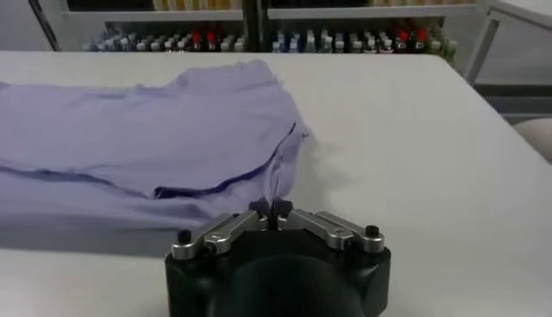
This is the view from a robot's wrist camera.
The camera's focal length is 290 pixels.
The z-distance from the camera to the spot at pixel [471, 58] is one hundred fifteen centimetres.
From the spot at pixel [107, 240] to the spot at pixel [528, 121] it is ninety-one centimetres.
Of the spot at pixel [287, 112] and the spot at pixel [457, 43], the camera is closer to the spot at pixel [287, 112].
In terms of distance to the camera, between the spot at pixel [250, 116] and the spot at pixel [68, 198] the larger belongs to the spot at pixel [250, 116].
The distance from the camera to the spot at pixel [107, 240] is twenty-four centimetres.
Between the spot at pixel [287, 112] and the spot at pixel [471, 58], the distance is one hundred seventeen centimetres.
